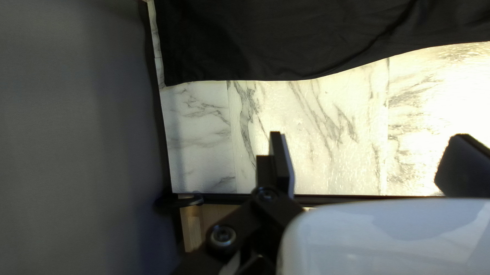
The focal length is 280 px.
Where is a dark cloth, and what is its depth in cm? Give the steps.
Position in the image: (244, 39)
Edge pixels: (160, 42), (461, 42)
Size in the image = 461 - 160 = 301 px
Real size: about 55.5 cm
Depth = focal length * real size / size in the image = 280 * 55.5 / 301 = 51.6 cm
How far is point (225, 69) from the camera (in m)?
0.559
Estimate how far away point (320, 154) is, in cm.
55.6
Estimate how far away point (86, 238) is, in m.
0.452
